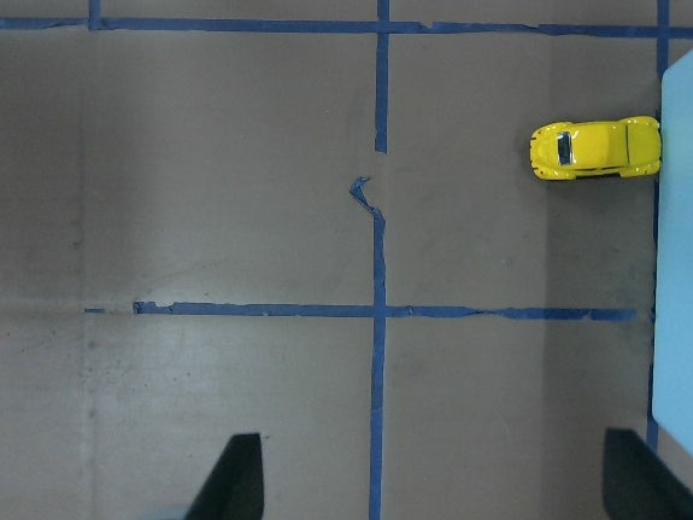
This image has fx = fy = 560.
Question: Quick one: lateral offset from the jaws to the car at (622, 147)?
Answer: Right: 17.2 centimeters.

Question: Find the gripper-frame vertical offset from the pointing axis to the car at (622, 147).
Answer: Up: 10.6 centimeters.

